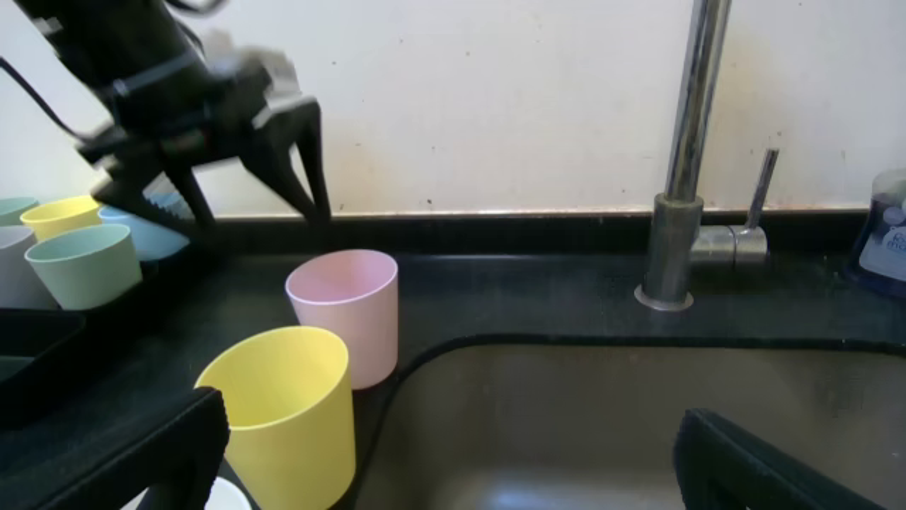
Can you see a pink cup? Yep
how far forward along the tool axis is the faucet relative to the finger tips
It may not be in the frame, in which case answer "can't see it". 27.3 cm
